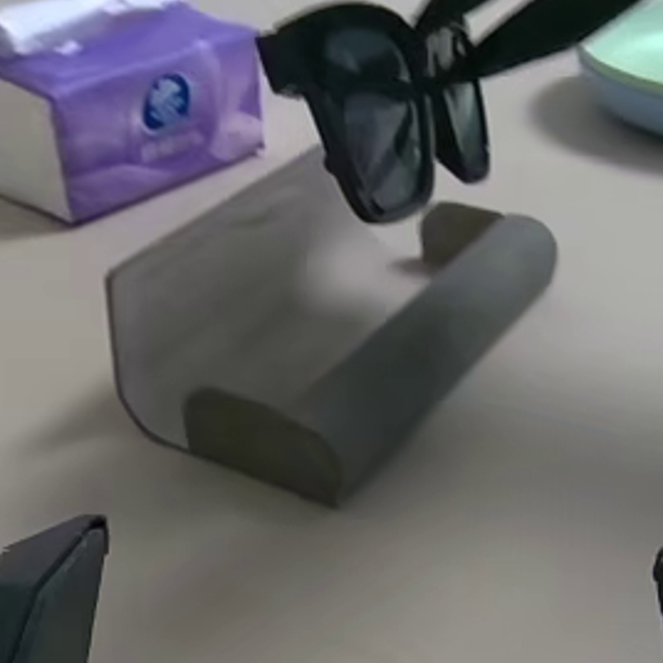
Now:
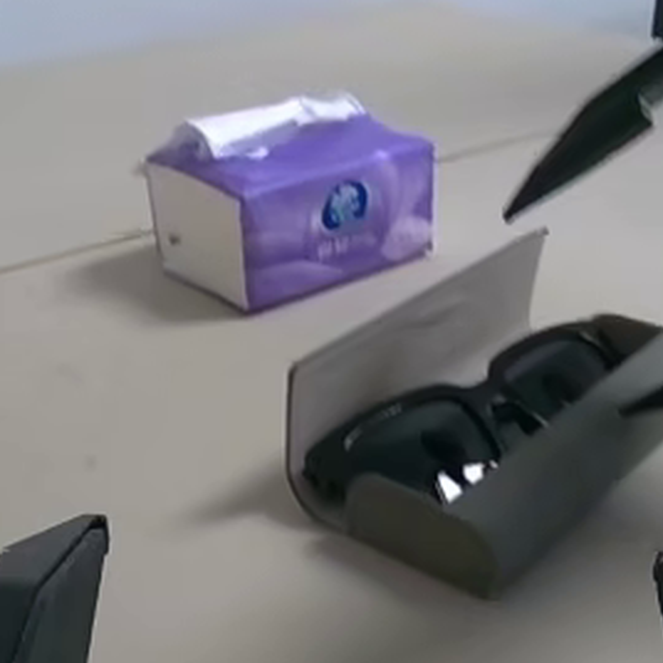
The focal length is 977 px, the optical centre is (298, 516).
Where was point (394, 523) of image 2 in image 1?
[238, 437]
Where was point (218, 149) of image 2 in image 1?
[22, 45]
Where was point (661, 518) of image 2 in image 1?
[508, 409]
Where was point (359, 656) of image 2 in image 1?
[209, 578]
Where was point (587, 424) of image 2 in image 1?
[428, 317]
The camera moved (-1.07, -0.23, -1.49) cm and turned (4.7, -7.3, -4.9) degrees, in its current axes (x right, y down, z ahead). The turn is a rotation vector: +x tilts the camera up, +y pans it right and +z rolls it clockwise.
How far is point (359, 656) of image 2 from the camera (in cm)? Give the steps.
Match in image 1: (209, 578)
Lens distortion: small
With the camera's turn undone = (209, 578) rotated by (-4.7, 7.3, 4.9) degrees = (325, 656)
Parallax in x = 325 - 359 = -34 px
Pixels from centre = 325 - 298 = 27 px
Depth = (focal length * move right - pixels from centre * move ahead) / parallax = (977 * (-1.07) - 27 * (-1.49)) / (-34) = (-1045.39 - (-40.23)) / (-34) = -1005.16 / (-34) = 29.6 cm
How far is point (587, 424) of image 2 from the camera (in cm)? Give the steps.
Match in image 1: (428, 317)
Lens distortion: small
With the camera's turn undone = (428, 317) rotated by (-4.7, 7.3, 4.9) degrees = (568, 412)
Parallax in x = 568 - 587 = -19 px
Pixels from centre = 568 - 298 = 270 px
Depth = (focal length * move right - pixels from centre * move ahead) / parallax = (977 * (-1.07) - 270 * (-1.49)) / (-19) = (-1045.39 - (-402.3)) / (-19) = -643.09 / (-19) = 33.8 cm
